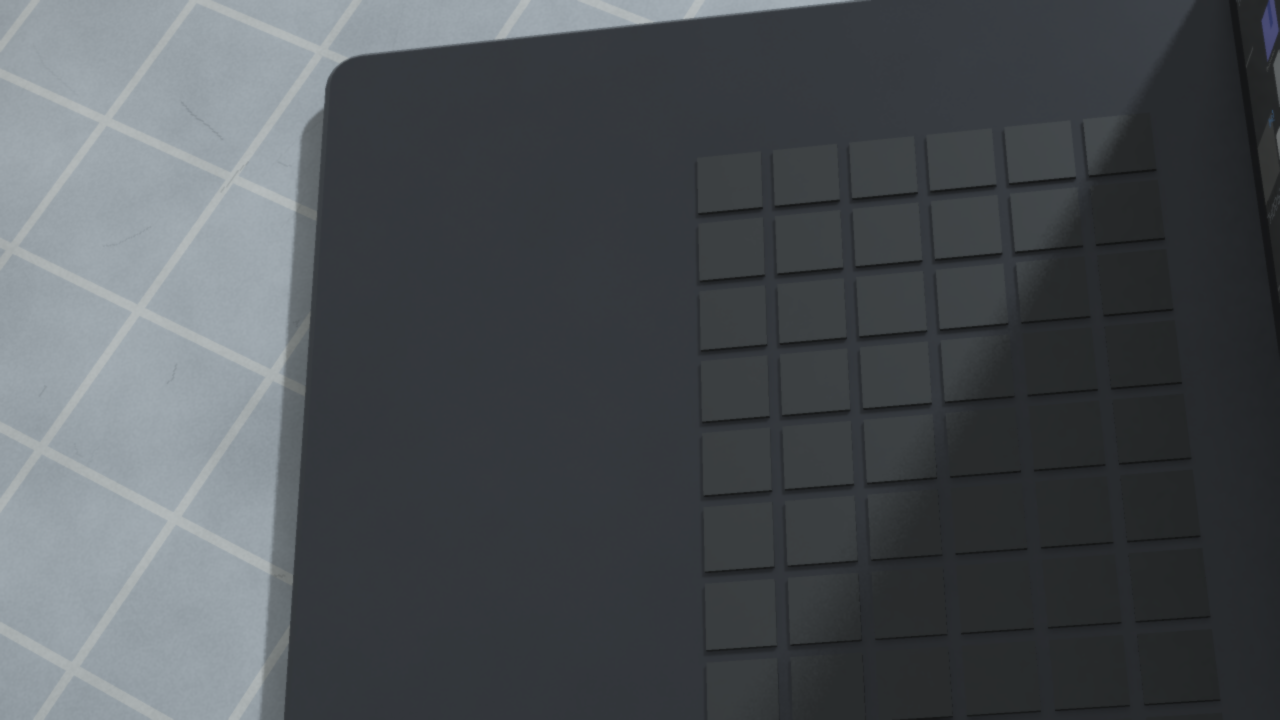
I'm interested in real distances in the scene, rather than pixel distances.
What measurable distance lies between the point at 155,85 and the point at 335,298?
99 mm

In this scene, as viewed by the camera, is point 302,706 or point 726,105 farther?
point 726,105

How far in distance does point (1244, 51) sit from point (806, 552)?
0.530 ft

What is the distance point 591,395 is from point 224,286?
11.1 cm

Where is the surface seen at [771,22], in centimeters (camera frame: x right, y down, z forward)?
(3.4, -8.6, 61.6)

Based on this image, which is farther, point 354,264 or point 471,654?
point 354,264

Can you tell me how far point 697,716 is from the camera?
1.758ft

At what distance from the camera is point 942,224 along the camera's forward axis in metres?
0.580

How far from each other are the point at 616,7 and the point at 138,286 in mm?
146

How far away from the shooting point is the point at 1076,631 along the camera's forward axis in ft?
1.735

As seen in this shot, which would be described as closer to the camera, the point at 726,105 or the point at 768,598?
the point at 768,598

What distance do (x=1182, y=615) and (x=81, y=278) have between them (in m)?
0.297

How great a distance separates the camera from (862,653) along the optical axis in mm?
535

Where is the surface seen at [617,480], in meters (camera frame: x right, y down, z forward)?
(-0.005, 0.028, 0.566)

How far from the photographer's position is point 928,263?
577 mm

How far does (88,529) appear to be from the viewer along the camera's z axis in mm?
599

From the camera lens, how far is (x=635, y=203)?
599 millimetres

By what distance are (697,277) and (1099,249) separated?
0.096 metres

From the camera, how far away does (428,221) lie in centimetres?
60.8

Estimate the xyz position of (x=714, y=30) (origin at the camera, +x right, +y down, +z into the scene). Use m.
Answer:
(0.019, -0.085, 0.618)

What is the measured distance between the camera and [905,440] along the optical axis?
556mm
